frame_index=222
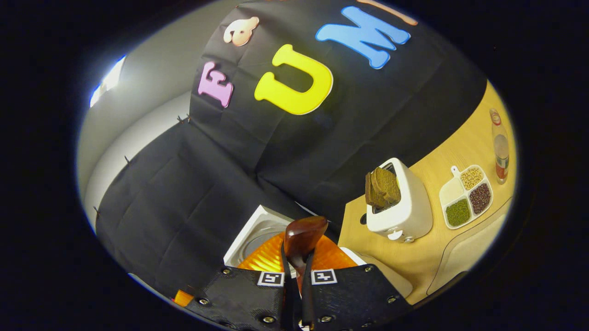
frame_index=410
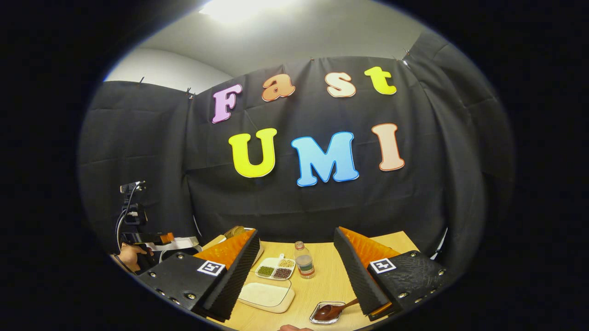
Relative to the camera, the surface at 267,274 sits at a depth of 46.7 cm.
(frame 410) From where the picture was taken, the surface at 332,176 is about 80.4 cm away.
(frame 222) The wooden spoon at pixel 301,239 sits 8.7 cm from the camera.
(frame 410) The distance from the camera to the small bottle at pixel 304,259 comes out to 41.4 cm.
